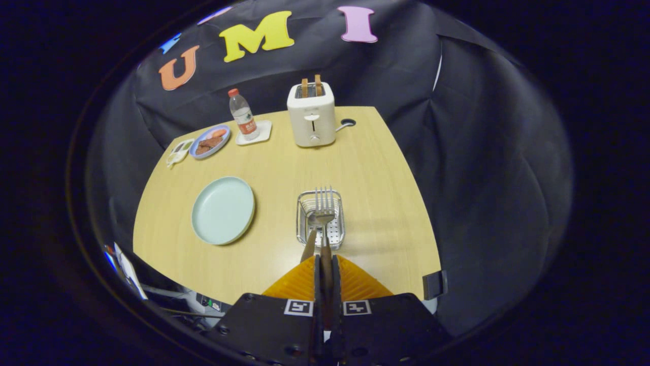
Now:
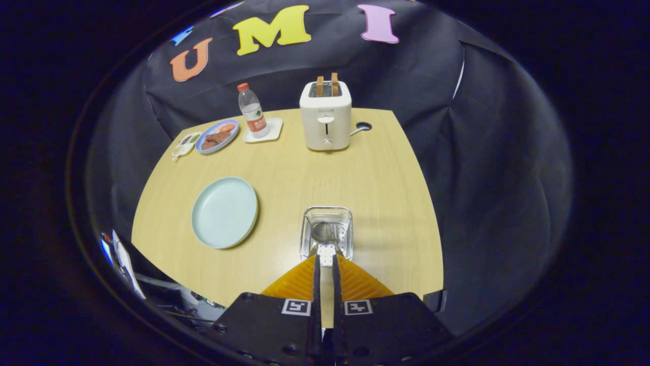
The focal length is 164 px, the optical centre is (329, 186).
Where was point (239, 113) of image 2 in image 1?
[230, 117]
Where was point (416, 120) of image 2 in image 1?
[399, 114]
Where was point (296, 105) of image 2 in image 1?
[284, 107]
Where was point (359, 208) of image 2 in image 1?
[349, 199]
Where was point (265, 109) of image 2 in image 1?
[254, 113]
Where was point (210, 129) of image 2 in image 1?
[202, 135]
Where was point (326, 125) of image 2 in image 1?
[312, 122]
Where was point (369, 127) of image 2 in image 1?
[354, 123]
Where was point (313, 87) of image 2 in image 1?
[298, 89]
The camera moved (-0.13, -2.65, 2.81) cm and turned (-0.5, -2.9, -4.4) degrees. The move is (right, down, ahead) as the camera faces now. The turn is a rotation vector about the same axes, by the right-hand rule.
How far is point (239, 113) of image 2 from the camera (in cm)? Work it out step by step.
Match in image 1: (230, 117)
Lens distortion: too large to triangulate
Estimated depth ≈ 68.3 cm
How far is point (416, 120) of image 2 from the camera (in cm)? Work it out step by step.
Match in image 1: (399, 114)
Lens distortion: too large to triangulate
Estimated depth ≈ 70.9 cm
